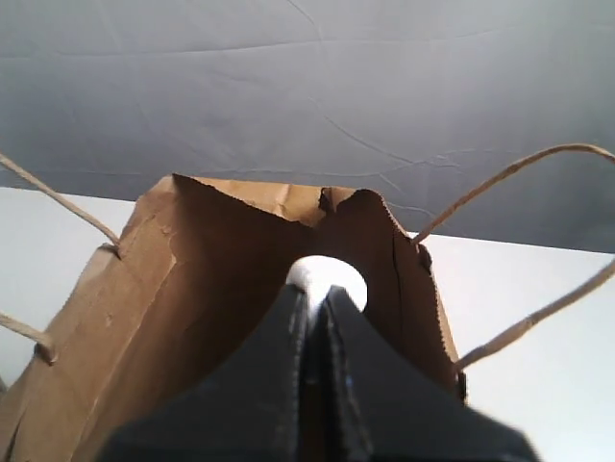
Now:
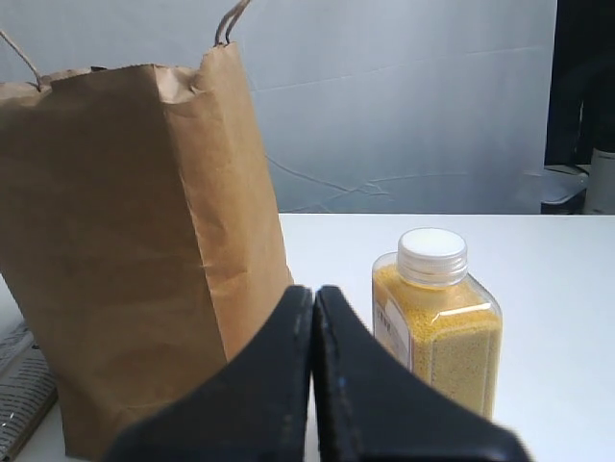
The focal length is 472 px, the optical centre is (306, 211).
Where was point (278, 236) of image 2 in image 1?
hidden
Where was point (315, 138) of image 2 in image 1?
[383, 105]
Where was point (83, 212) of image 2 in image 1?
out of view
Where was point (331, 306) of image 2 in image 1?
on the gripper
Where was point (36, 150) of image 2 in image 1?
out of view
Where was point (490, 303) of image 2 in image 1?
out of view
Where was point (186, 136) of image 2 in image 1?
out of view
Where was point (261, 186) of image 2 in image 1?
hidden
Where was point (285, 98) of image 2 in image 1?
[353, 57]
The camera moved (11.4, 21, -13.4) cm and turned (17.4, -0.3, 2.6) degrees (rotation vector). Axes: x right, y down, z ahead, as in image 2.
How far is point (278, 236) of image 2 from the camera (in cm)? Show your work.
Match in image 1: hidden, so can't triangulate
Estimated depth ≈ 40.5 cm
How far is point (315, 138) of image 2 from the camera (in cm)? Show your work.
Match in image 1: (383, 105)
Lens distortion: small
With the camera's turn undone = (383, 105) rotated by (-17.4, 0.3, -2.6) degrees = (382, 247)
Shift in y = 247 − 138 = 109 px
Pixels from centre = 247 − 211 = 36 px
Depth = (focal length × move down − pixels from centre × move ahead) ÷ shift = (472 × 21 − 36 × (-13.4)) ÷ 109 = (9912 − (-482.4)) ÷ 109 = 10394.4 ÷ 109 = 95.4 cm
